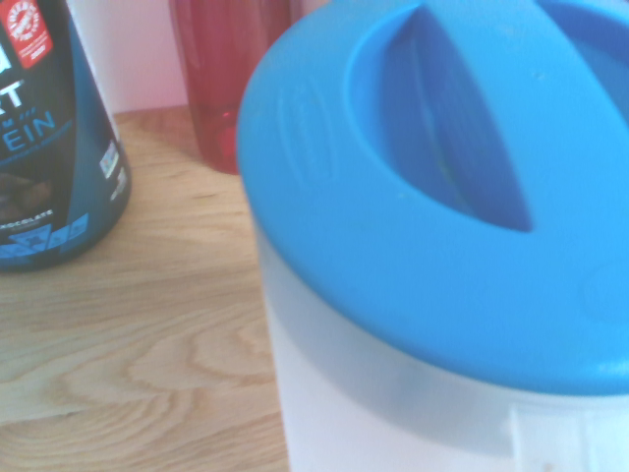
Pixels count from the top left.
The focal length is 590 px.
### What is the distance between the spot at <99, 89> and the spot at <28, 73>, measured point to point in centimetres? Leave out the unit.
6.5

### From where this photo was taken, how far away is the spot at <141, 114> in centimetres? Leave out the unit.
43.1

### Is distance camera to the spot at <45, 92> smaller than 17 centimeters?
Nope.

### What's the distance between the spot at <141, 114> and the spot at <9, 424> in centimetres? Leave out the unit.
22.6

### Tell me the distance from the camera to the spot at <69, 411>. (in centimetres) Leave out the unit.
30.1

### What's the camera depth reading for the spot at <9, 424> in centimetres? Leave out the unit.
29.6

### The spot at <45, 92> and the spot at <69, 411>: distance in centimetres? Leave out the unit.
15.6

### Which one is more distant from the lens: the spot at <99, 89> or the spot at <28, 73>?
spot at <99, 89>

